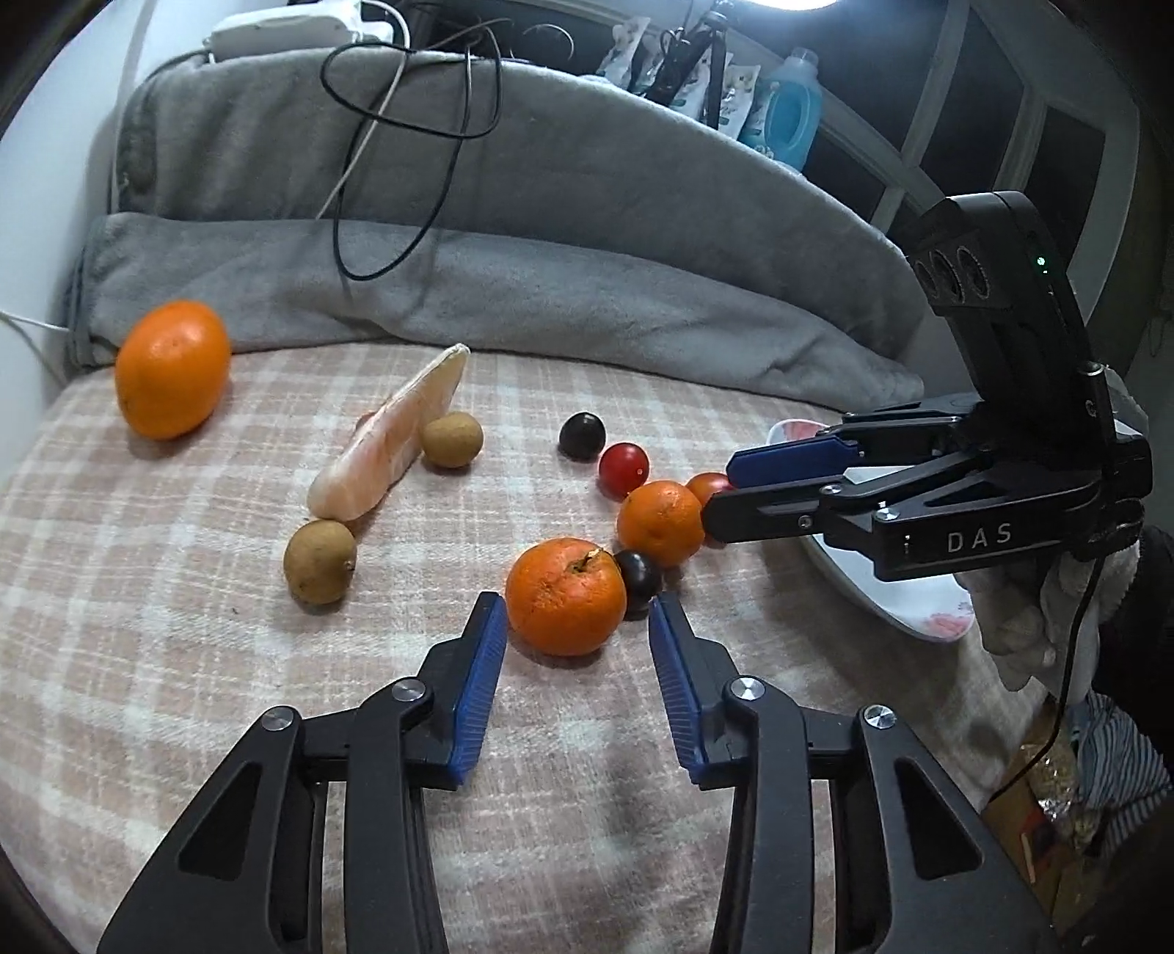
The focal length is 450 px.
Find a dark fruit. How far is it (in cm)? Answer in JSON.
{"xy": [585, 435], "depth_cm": 22.2}
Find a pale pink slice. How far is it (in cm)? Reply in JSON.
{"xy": [381, 448], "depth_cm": 16.3}
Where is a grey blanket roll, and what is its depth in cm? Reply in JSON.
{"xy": [495, 293], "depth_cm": 26.1}
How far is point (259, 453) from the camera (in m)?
0.17
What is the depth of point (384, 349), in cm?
25.0
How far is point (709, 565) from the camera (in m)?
0.20
